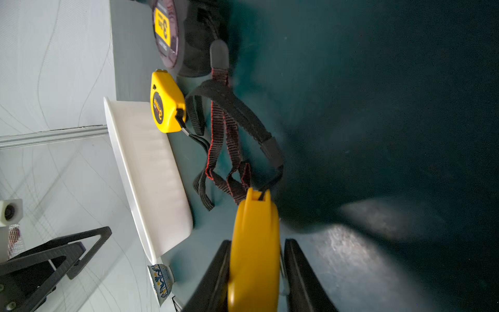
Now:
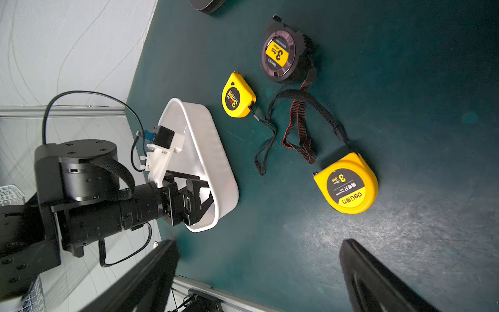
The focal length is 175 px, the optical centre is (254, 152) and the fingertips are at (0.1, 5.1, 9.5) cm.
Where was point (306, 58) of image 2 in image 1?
[203, 25]
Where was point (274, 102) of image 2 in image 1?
[202, 107]
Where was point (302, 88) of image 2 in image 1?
[208, 81]
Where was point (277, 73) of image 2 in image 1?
[172, 61]
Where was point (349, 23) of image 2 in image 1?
out of view
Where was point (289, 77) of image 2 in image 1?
[185, 63]
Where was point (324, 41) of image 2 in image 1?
out of view
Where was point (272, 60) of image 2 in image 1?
[162, 40]
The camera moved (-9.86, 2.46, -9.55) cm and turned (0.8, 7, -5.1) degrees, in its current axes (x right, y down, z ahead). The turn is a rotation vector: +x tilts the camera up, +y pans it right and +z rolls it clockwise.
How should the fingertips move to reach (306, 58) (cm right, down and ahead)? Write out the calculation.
Match in image 1: (203, 25)
Lens distortion: small
With the camera's turn undone = (203, 25) rotated by (-0.8, -7, 5.1) degrees = (192, 19)
Disparity in x = 192 - 306 = -114 px
Pixels from centre = 192 - 254 = -62 px
Depth = (focal length * move right - pixels from centre * move ahead) / disparity = (175 * (-9.86) - (-62) * (-9.55)) / (-114) = (-1725.5 - 592.1) / (-114) = -2317.6 / (-114) = 20.3 cm
Right of the camera ≈ 6.1 cm
Down from the camera ≈ -10.1 cm
Offset = (right, down, depth) - fingertips = (6.1, -10.1, 20.3) - (0.1, 5.1, 9.5) = (6.0, -15.2, 10.8) cm
Between the fingers? no
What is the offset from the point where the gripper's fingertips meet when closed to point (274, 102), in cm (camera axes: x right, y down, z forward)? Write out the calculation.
Match in image 1: (202, 107)
Lens distortion: small
With the camera's turn undone = (202, 107) rotated by (-0.8, -7, 5.1) degrees = (182, 102)
Disparity in x = 182 - 274 = -92 px
Pixels from centre = 182 - 254 = -72 px
Depth = (focal length * move right - pixels from centre * move ahead) / disparity = (175 * (-9.86) - (-72) * (-9.55)) / (-92) = (-1725.5 - 687.6) / (-92) = -2413.1 / (-92) = 26.2 cm
Right of the camera ≈ 3.0 cm
Down from the camera ≈ -7.0 cm
Offset = (right, down, depth) - fingertips = (3.0, -7.0, 26.2) - (0.1, 5.1, 9.5) = (2.9, -12.1, 16.7) cm
Between the fingers? no
